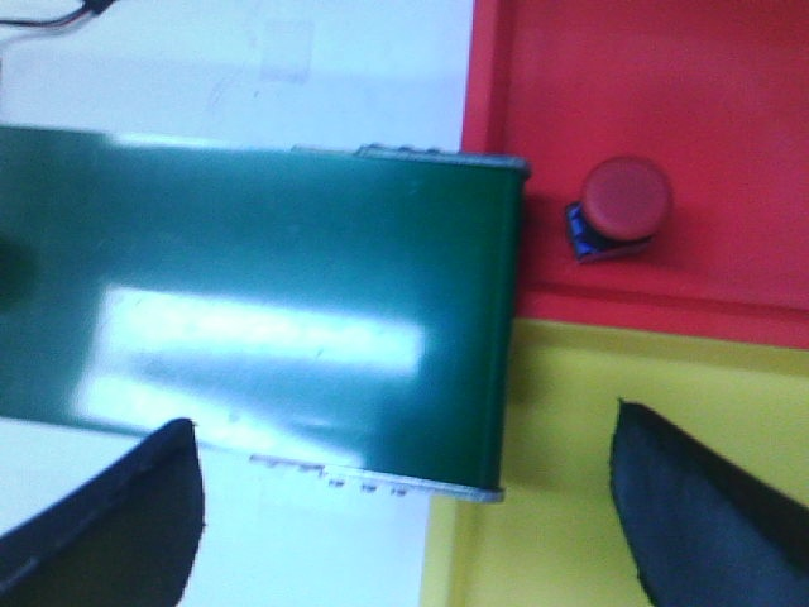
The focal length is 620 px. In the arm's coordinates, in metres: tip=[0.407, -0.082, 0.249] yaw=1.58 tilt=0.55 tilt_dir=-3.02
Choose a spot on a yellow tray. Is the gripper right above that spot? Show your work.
Yellow tray: pixel (594, 443)
Going straight down, the gripper lands at: (440, 430)
Gap right in the image: about 0.080 m
Gap up in the image: about -0.011 m
Image right, in the arm's axes = (cos(yaw), sin(yaw)) = (cos(1.58), sin(1.58)) = (-0.009, 1.000)
Image up, in the arm's axes = (-sin(yaw), cos(yaw)) = (-1.000, -0.009)
Move = gap right * image right + gap up * image up = 0.080 * (-0.009, 1.000) + (-0.011) * (-1.000, -0.009) = (0.010, 0.080) m
Goal = tip + move = (0.407, -0.082) + (0.010, 0.080) = (0.417, -0.002) m
Length of the move = sqrt(0.010^2 + 0.080^2) = 0.081 m
Lined up (within 0.02 m)? 0.081 >= 0.02, so no
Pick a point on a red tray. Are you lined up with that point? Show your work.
Red tray: pixel (708, 77)
Going straight down, the gripper lands at: (440, 430)
Gap right in the image: about 0.155 m
Gap up in the image: about 0.188 m
Image right, in the arm's axes = (cos(yaw), sin(yaw)) = (cos(1.58), sin(1.58)) = (-0.009, 1.000)
Image up, in the arm's axes = (-sin(yaw), cos(yaw)) = (-1.000, -0.009)
Move = gap right * image right + gap up * image up = 0.155 * (-0.009, 1.000) + 0.188 * (-1.000, -0.009) = (-0.189, 0.153) m
Goal = tip + move = (0.407, -0.082) + (-0.189, 0.153) = (0.218, 0.071) m
Length of the move = sqrt((-0.189)^2 + 0.153^2) = 0.243 m
Lined up (within 0.02 m)? 0.243 >= 0.02, so no
